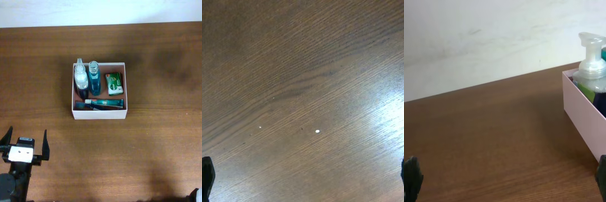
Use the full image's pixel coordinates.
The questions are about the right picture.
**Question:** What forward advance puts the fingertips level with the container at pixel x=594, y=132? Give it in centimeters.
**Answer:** 15.0

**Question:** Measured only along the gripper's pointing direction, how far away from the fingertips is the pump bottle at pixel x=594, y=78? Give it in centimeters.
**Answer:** 20.2

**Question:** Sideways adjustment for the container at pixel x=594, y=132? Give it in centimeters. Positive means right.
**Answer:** 12.4

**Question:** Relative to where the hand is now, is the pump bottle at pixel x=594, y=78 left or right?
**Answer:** right

